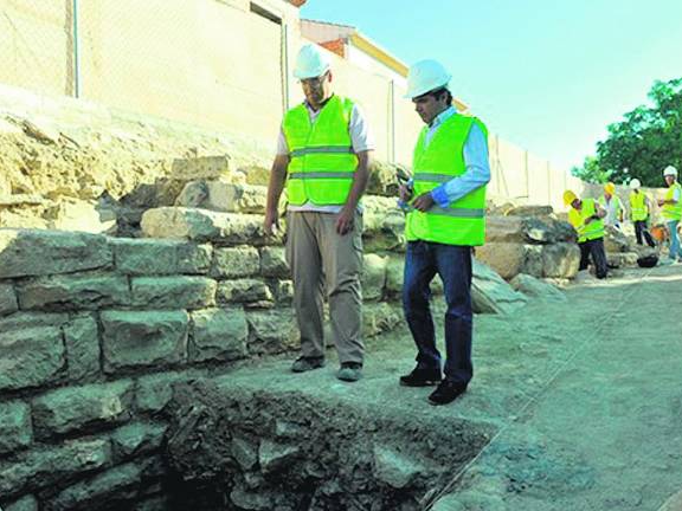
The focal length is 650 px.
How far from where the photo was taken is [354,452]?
3200 mm

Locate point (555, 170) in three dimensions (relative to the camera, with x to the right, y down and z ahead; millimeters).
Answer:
(7745, -3051, 22983)

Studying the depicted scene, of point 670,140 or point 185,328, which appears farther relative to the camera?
point 670,140

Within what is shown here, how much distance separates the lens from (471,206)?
10.7ft

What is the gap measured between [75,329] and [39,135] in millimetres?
1437

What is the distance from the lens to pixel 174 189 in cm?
472

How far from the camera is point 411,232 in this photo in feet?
11.2

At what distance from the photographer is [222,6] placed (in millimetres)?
6738

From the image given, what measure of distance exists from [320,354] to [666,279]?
6110 millimetres

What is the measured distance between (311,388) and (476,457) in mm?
1144

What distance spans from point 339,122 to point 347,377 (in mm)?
1473

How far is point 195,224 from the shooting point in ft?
13.1

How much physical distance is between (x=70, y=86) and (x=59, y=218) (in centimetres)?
151

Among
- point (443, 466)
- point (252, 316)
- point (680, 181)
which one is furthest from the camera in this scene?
point (680, 181)

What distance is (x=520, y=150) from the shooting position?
19.6 meters

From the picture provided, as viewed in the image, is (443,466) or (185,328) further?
(185,328)

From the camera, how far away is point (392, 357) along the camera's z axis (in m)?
4.39

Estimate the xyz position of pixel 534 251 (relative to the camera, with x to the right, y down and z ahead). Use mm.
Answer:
(2395, -51, 7903)

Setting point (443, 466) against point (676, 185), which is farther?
point (676, 185)

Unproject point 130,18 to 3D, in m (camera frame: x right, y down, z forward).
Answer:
(-1.81, -2.05, 5.71)

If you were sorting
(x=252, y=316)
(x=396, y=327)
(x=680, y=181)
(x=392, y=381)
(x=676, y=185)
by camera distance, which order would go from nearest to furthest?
(x=392, y=381)
(x=252, y=316)
(x=396, y=327)
(x=676, y=185)
(x=680, y=181)

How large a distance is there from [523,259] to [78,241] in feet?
18.3

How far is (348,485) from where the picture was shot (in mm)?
3233
